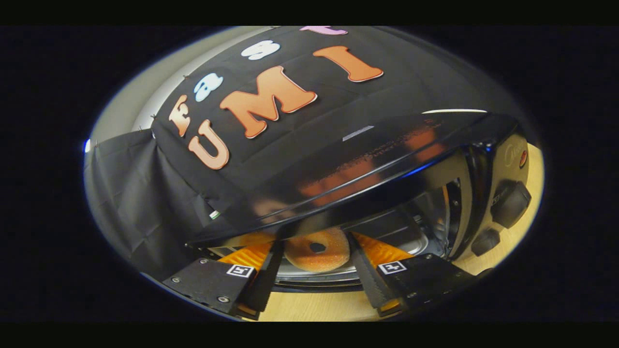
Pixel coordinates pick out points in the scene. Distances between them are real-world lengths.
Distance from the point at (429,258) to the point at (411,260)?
1.3 centimetres
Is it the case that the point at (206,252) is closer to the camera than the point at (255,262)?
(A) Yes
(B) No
B
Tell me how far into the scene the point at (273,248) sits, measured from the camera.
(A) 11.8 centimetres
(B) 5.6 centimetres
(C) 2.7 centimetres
A
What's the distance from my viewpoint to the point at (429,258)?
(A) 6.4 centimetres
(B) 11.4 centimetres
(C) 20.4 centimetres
A
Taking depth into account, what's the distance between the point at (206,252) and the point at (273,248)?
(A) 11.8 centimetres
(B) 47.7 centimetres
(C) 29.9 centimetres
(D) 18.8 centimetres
D
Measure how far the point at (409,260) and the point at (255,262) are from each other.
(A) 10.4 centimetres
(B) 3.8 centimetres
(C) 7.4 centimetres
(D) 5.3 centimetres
A
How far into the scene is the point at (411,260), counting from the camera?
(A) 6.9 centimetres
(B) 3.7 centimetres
A
